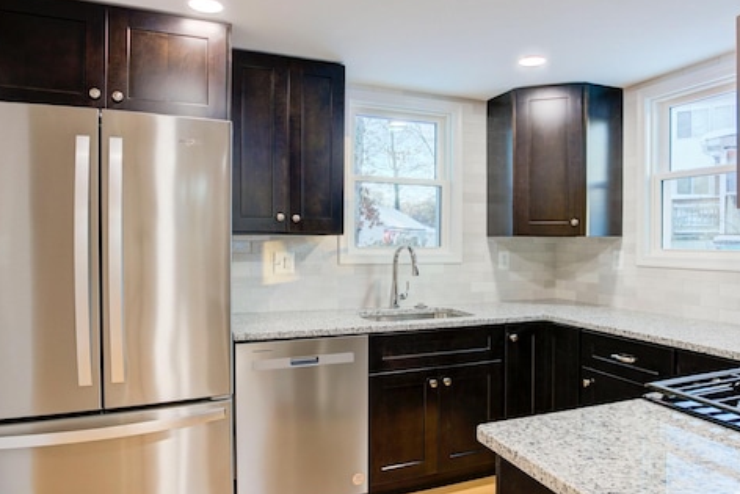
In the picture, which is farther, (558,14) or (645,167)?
(645,167)

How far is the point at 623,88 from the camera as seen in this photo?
325 centimetres

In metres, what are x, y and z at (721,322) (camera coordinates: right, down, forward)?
(1.81, 0.39, 2.68)

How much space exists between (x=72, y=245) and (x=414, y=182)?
2.07 metres

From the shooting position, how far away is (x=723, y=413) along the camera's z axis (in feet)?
3.71

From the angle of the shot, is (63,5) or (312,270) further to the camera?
(312,270)

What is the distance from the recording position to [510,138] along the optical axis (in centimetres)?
337

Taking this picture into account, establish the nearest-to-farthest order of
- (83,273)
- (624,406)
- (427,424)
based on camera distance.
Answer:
(624,406), (83,273), (427,424)

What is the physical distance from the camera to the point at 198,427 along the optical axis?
2178mm

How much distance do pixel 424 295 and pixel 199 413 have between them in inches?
66.0

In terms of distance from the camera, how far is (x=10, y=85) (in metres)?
2.12

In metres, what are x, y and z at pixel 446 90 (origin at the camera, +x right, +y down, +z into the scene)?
(0.49, -0.99, 3.37)

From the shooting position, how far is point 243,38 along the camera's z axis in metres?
2.57

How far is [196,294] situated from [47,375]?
22.3 inches

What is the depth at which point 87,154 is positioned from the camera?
199 cm

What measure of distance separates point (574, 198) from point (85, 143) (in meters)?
2.55

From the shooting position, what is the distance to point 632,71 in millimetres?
2926

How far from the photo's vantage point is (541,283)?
3.78 metres

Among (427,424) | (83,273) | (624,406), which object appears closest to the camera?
(624,406)

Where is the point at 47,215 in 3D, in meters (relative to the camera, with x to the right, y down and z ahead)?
(-1.14, -0.11, 1.96)

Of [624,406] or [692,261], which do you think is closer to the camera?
[624,406]

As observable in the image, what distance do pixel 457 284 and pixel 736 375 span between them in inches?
88.0

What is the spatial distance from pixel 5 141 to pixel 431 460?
7.65ft
